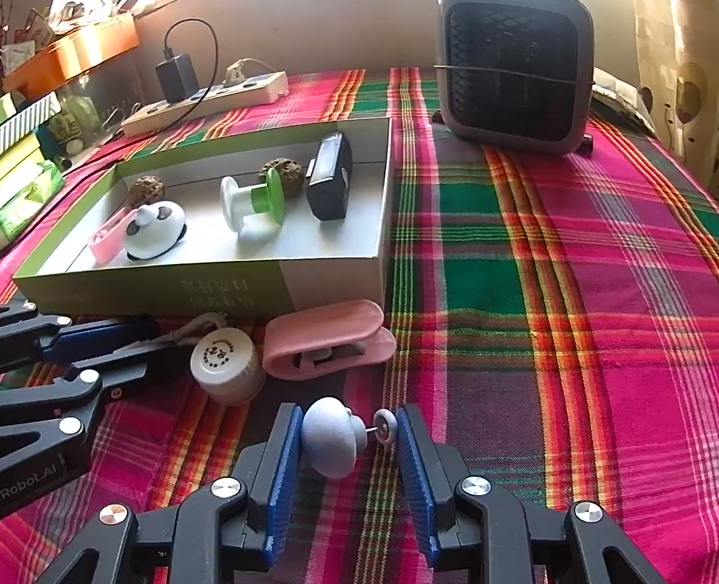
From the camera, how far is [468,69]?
232 millimetres

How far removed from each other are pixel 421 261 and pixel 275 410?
0.099 m

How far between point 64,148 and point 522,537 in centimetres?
79.8

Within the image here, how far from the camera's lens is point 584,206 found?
209mm

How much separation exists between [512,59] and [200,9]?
0.588m

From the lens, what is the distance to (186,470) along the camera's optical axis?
0.122m

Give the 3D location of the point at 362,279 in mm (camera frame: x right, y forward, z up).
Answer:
(1, 143, 5)

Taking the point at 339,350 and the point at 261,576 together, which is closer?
the point at 261,576

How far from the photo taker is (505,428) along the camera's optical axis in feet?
0.401

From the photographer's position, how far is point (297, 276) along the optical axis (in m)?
0.146

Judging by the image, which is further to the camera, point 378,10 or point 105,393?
point 378,10

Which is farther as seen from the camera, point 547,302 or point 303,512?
point 547,302

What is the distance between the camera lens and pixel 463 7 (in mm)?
201

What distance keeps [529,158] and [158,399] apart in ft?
0.928

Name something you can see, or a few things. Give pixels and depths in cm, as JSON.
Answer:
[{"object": "grey heater", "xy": [515, 69], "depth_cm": 21.4}, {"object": "pin", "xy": [330, 443], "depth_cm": 10.2}]

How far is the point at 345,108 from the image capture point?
1.209 feet

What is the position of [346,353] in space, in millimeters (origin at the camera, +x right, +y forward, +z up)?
(-5, 135, -22)

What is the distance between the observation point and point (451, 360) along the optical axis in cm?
14.5
